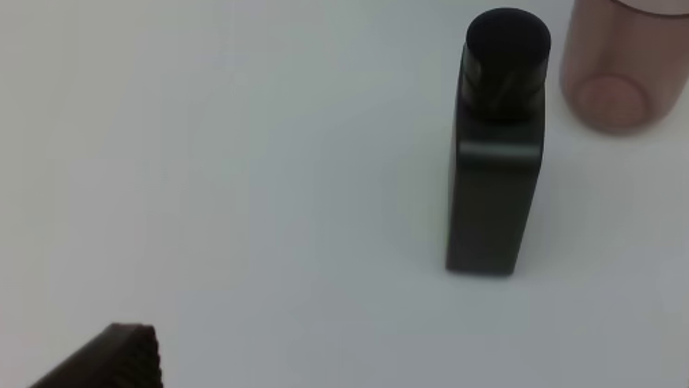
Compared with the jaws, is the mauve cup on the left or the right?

Right, no doubt.

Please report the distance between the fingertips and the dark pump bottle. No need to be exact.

The dark pump bottle is 19 centimetres away.

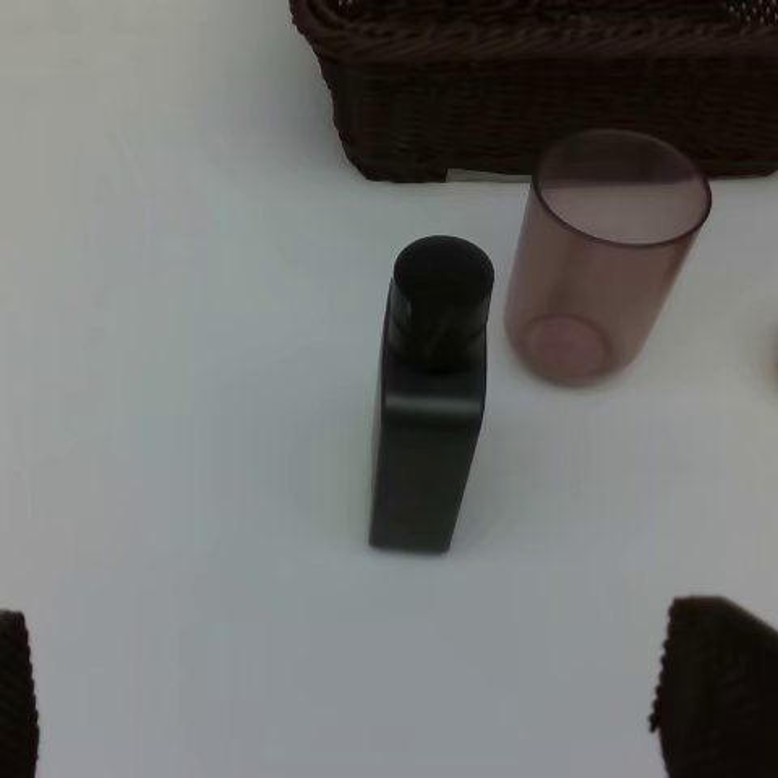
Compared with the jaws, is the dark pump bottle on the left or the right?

Right, no doubt.

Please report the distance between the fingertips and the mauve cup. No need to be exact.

The mauve cup is 27 centimetres away.

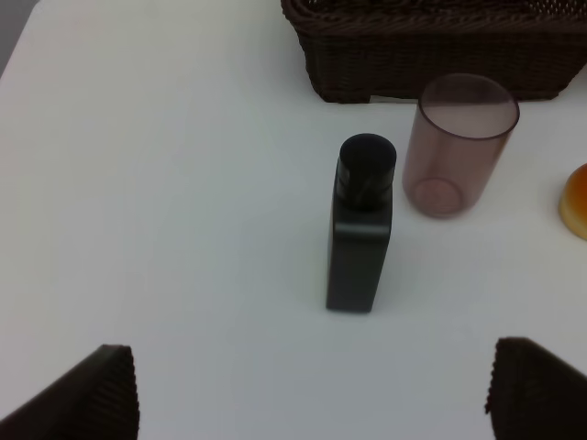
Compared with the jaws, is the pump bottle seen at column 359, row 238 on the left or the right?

Right, no doubt.

